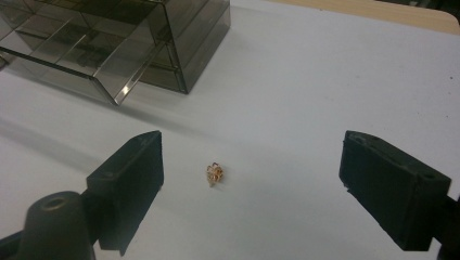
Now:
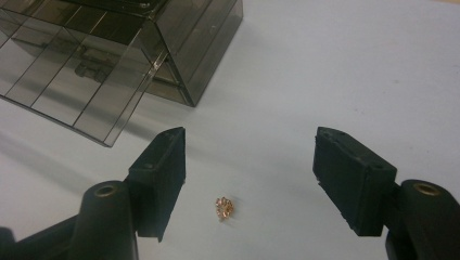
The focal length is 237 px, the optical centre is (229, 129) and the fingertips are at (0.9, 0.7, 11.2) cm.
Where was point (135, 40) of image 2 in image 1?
[145, 21]
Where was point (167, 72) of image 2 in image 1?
[167, 55]
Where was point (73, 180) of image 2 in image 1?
[69, 155]
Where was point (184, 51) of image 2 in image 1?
[184, 37]
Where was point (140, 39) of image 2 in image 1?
[149, 20]
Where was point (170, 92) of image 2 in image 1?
[166, 78]
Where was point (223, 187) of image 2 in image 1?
[214, 157]
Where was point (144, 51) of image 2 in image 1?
[152, 31]
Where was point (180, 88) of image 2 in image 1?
[177, 72]
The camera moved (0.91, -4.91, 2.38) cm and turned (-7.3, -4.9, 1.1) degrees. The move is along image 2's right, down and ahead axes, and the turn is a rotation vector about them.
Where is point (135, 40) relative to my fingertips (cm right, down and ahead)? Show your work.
Match in image 1: (145, 21)
Lens distortion: small
Corrected for the turn = (145, 21) rotated by (7.3, 4.9, -1.1) degrees = (160, -13)
Parallax in y = -13 - 40 = -53 px
Pixels from centre = -13 - 129 = -142 px
Depth = (focal length · move down - pixels from centre · move ahead) / parallax = (237 · (-4.91) - (-142) · 2.38) / (-53) = (-1163.67 - (-337.96)) / (-53) = -825.71 / (-53) = 15.6 cm
Right of the camera = (x - centre x) · depth / focal length = (135 - 229) · 15.6 / 237 = -6.2 cm
Down from the camera = (y - centre y) · depth / focal length = (40 - 129) · 15.6 / 237 = -5.9 cm
From the fingertips = (right, down, depth) - fingertips = (-6.2, -5.9, 15.6) - (0.9, 0.7, 11.2) = (-7.1, -6.6, 4.4) cm
Between the fingers? no
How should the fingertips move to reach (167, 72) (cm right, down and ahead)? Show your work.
Match in image 1: (167, 55)
Lens distortion: small
Corrected for the turn = (167, 55) rotated by (7.3, 4.9, -1.1) degrees = (184, 23)
Parallax in y = 23 - 72 = -49 px
Pixels from centre = 23 - 129 = -106 px
Depth = (focal length · move down - pixels from centre · move ahead) / parallax = (237 · (-4.91) - (-106) · 2.38) / (-49) = (-1163.67 - (-252.28)) / (-49) = -911.39 / (-49) = 18.6 cm
Right of the camera = (x - centre x) · depth / focal length = (167 - 229) · 18.6 / 237 = -4.9 cm
Down from the camera = (y - centre y) · depth / focal length = (72 - 129) · 18.6 / 237 = -4.5 cm
From the fingertips = (right, down, depth) - fingertips = (-4.9, -4.5, 18.6) - (0.9, 0.7, 11.2) = (-5.8, -5.2, 7.4) cm
Between the fingers? no
